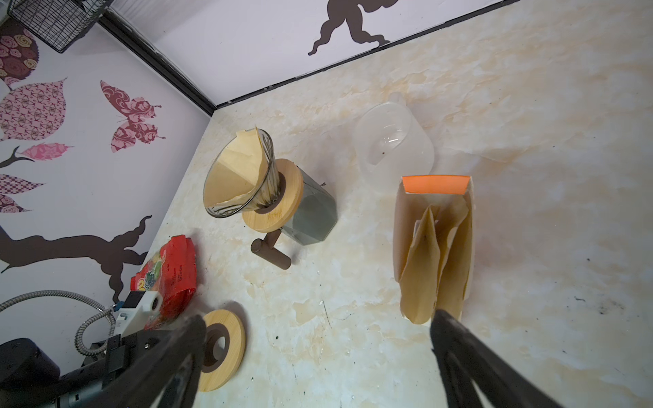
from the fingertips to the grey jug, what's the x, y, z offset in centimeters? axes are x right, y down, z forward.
(-0.2, -1.6, 23.3)
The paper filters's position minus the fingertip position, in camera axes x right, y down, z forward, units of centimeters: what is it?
(9.4, 0.7, 10.2)
